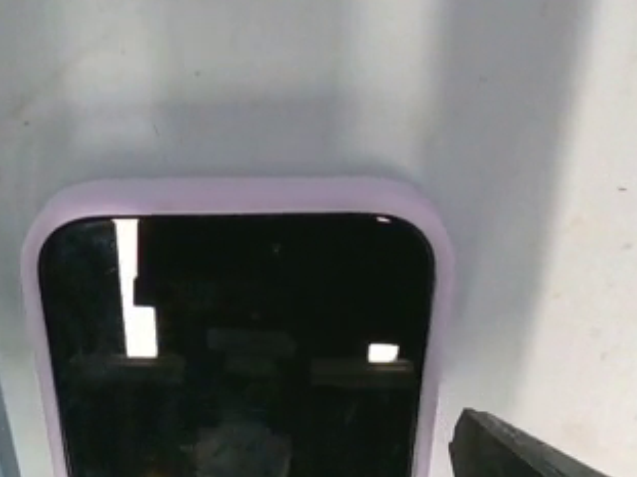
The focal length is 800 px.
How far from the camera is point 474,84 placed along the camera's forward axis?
140mm

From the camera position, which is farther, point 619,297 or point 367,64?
point 619,297

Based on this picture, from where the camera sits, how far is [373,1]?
0.134m

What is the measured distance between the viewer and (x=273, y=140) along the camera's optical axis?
142mm

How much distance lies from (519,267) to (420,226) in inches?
1.04

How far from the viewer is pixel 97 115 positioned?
0.138 metres

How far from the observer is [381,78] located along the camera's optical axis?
0.455 feet

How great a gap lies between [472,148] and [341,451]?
2.45 inches

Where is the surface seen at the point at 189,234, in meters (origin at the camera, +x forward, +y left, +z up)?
(0.136, 0.022, 0.001)

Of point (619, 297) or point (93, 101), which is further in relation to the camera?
point (619, 297)

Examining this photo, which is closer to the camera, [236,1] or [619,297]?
[236,1]

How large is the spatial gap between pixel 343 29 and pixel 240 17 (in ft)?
0.055

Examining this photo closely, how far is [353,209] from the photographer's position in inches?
5.41

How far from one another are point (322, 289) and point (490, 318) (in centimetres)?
3.7

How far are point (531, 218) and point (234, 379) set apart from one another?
61 mm

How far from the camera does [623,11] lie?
0.450ft

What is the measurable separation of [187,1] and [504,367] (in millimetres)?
92

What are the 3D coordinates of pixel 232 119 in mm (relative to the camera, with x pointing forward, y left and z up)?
(140, 15, 20)

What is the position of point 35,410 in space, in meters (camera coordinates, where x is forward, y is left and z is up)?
(0.161, 0.060, -0.036)

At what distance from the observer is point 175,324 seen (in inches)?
5.61

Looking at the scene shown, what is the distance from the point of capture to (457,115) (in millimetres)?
142
